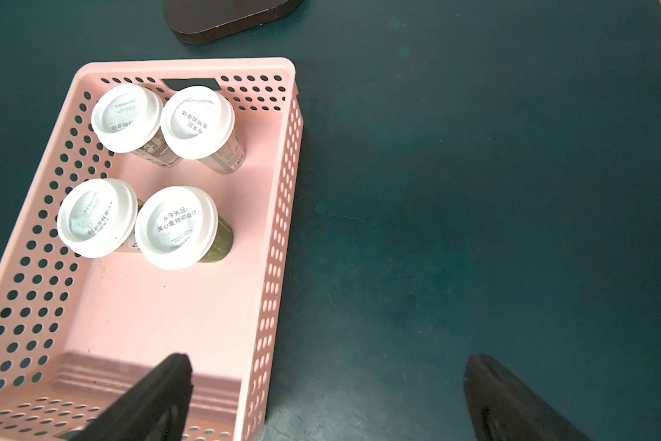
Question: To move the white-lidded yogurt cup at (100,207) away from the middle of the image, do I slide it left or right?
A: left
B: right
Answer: A

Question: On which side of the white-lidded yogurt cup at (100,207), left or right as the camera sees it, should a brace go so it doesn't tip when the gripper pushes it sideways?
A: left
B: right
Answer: A

